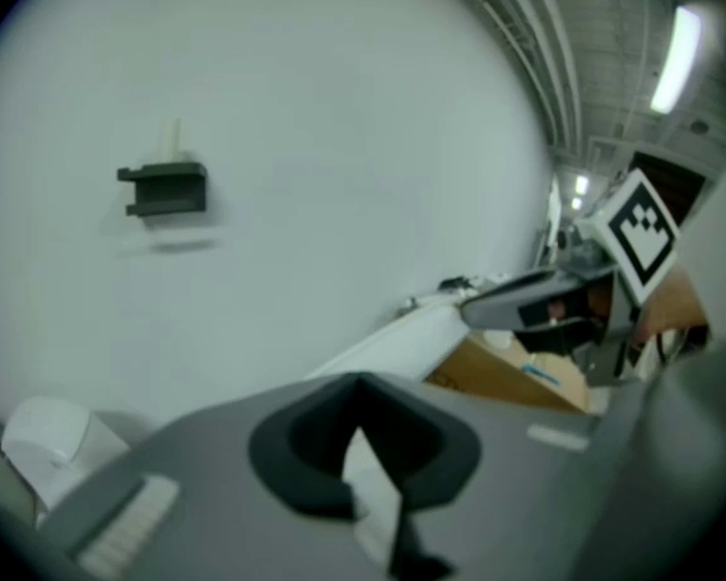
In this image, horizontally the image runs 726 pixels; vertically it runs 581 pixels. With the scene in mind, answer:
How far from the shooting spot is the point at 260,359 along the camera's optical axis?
0.568m

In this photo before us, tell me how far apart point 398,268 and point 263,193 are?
21.77 inches

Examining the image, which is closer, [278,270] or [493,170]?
[278,270]

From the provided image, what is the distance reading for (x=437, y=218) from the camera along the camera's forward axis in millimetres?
790

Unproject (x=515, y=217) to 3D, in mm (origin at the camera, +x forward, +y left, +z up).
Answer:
(1457, -1425, 661)

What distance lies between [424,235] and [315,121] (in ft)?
1.939

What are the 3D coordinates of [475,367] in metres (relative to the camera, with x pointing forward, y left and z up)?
(0.612, -0.401, -0.277)

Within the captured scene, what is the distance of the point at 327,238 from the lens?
1.776 ft

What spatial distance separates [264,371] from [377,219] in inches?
25.59

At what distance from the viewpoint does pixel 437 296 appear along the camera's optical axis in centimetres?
87.0

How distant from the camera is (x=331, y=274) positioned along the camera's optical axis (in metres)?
0.598

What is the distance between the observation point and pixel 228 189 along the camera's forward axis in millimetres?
343

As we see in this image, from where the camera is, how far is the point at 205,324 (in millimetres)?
425

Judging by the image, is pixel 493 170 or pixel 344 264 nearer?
pixel 344 264

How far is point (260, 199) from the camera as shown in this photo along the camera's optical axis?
15.53 inches

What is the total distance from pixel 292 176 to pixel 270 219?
122mm

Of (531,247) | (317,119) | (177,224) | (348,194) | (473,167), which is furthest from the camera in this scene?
(531,247)

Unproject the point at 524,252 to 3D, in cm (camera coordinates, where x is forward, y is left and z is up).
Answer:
(215.6, -219.0, 48.0)

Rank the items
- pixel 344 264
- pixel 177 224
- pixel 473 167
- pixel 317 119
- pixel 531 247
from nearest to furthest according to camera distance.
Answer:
pixel 177 224 → pixel 317 119 → pixel 344 264 → pixel 473 167 → pixel 531 247

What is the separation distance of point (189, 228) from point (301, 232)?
27.9 centimetres

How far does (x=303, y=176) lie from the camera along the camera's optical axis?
428 mm

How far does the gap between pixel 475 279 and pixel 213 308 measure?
1.277 meters

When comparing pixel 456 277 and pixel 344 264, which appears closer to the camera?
pixel 344 264
